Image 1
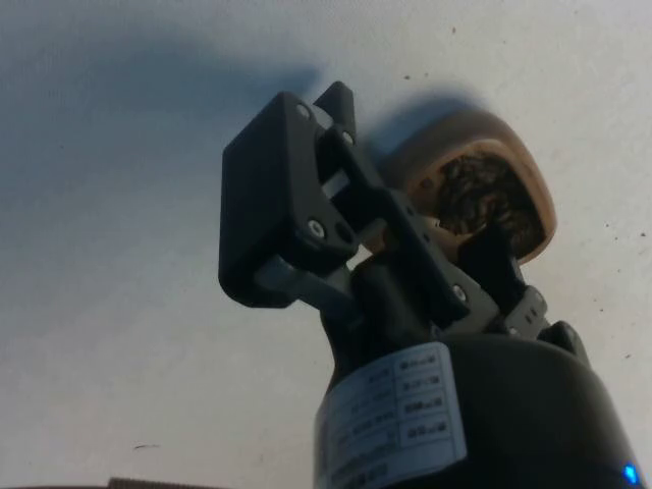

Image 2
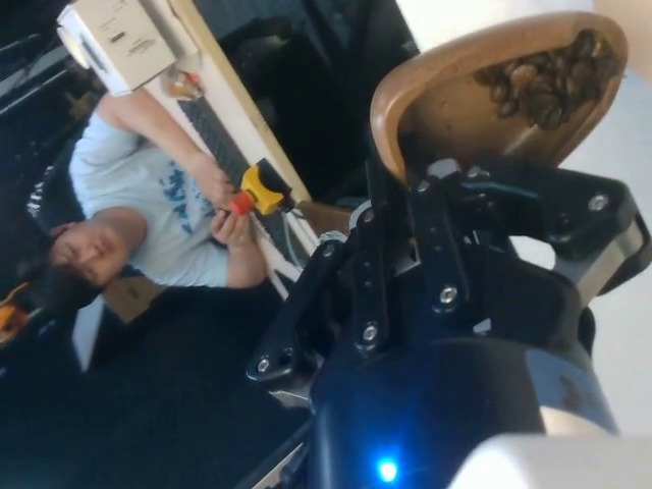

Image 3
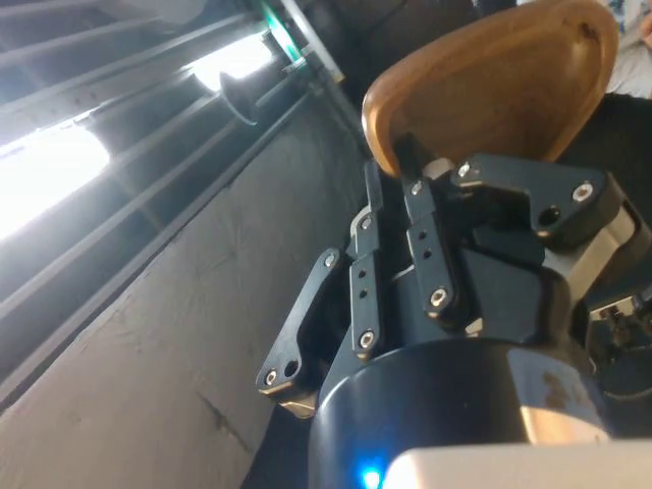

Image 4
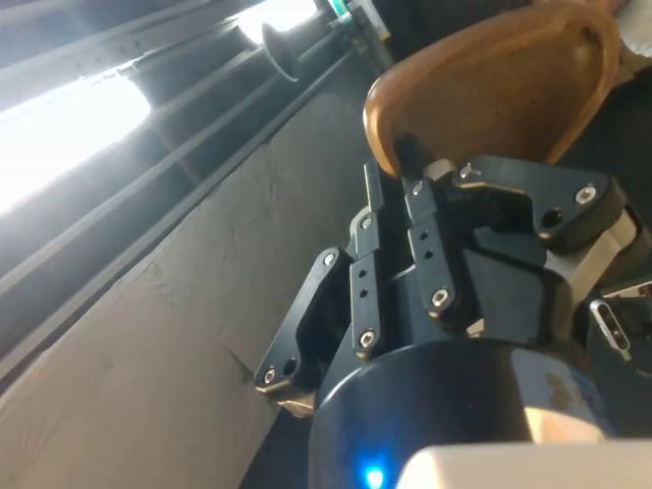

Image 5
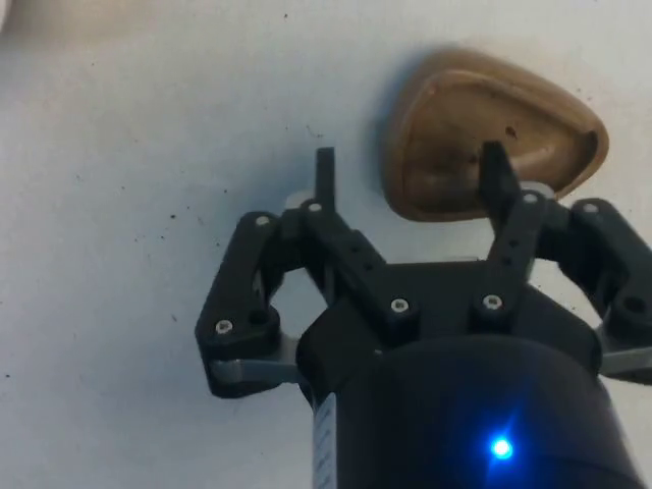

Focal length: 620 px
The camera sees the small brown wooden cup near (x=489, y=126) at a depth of 24.8 cm.
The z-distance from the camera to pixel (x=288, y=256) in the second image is 134.2 cm.
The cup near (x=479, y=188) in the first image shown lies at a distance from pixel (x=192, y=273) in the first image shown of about 14.0 cm.
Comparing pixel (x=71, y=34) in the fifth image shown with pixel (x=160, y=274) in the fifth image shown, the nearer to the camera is pixel (x=71, y=34) in the fifth image shown.
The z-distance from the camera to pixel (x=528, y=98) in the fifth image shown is 23.8 cm.
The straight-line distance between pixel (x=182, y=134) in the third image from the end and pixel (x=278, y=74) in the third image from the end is 138.5 cm.
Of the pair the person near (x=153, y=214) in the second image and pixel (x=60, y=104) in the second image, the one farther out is pixel (x=60, y=104) in the second image.
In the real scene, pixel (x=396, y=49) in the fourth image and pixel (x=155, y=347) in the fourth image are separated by 326.2 cm, point to point.
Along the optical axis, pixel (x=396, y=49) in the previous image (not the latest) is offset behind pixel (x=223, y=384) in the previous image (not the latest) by 240.7 cm.
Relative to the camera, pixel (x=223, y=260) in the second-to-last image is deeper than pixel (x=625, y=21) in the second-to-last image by 72.7 cm.
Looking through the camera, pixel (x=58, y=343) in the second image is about 354.5 cm away.
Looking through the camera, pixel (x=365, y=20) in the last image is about 24.4 cm away.
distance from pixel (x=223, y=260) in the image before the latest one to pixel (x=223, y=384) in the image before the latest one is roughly 48.0 cm
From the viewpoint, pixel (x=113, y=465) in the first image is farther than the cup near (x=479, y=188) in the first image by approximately 14.2 cm.
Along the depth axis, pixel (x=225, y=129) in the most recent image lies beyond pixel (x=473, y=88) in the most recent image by 3.6 cm.
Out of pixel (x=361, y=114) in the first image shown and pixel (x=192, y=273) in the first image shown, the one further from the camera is pixel (x=192, y=273) in the first image shown.
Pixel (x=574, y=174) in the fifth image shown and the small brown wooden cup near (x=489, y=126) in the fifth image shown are 4.5 cm apart.
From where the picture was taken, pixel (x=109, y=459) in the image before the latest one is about 162.9 cm away.
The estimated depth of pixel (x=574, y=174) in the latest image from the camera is 26.2 cm.
